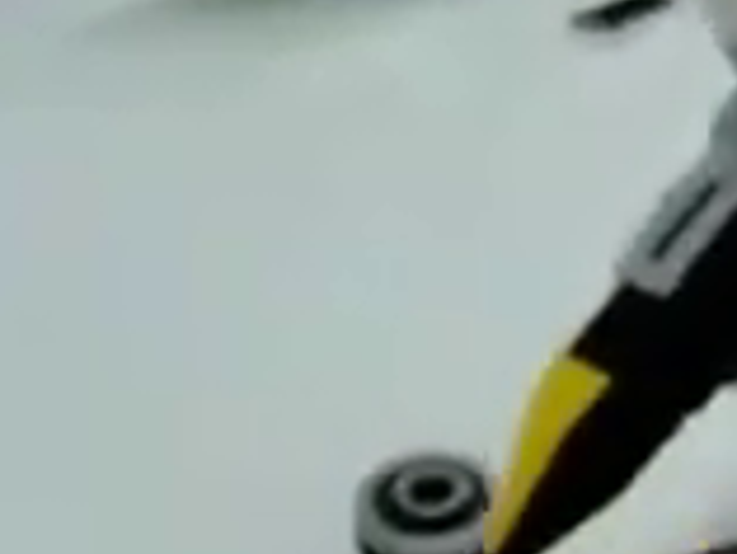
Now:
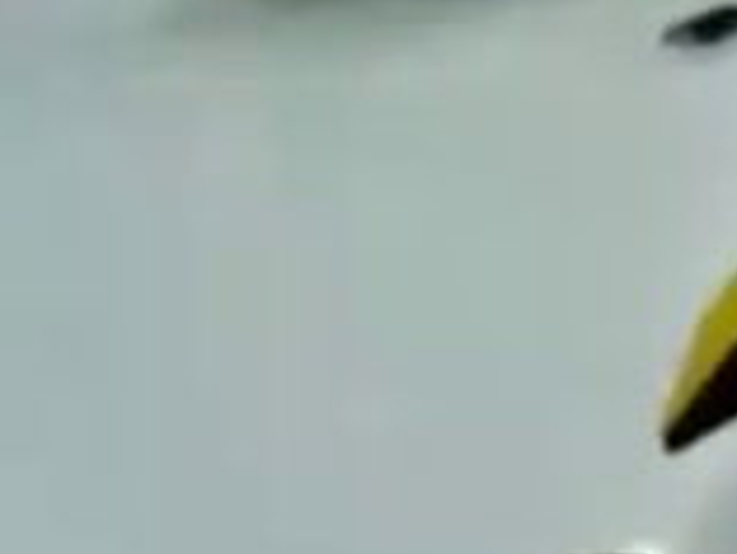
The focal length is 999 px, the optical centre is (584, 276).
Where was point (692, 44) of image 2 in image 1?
[599, 30]
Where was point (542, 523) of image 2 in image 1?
[389, 449]
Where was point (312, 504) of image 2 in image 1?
[197, 437]
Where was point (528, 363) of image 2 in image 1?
[398, 318]
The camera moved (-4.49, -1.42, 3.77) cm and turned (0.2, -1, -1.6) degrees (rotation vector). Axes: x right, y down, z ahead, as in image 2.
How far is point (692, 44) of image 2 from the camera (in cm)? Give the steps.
In image 1: (599, 30)
Lens distortion: small
Without the rotation = (599, 30) rotated by (-0.2, 1, 1.6) degrees = (623, 34)
Parallax in x = 623 - 692 = -69 px
Pixels from centre = 623 - 584 = 39 px
Depth = (focal length × move right - pixels from centre × move ahead) / parallax = (999 × (-4.49) - 39 × 3.77) / (-69) = (-4485.51 - 147.03) / (-69) = -4632.54 / (-69) = 67.1 cm
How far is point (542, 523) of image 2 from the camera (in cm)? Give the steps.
In image 1: (389, 449)
Lens distortion: small
Without the rotation = (389, 449) rotated by (-0.2, 1, 1.6) degrees = (402, 447)
Parallax in x = 402 - 542 = -140 px
Pixels from centre = 402 - 584 = -182 px
Depth = (focal length × move right - pixels from centre × move ahead) / parallax = (999 × (-4.49) - (-182) × 3.77) / (-140) = (-4485.51 - (-686.14)) / (-140) = -3799.37 / (-140) = 27.1 cm
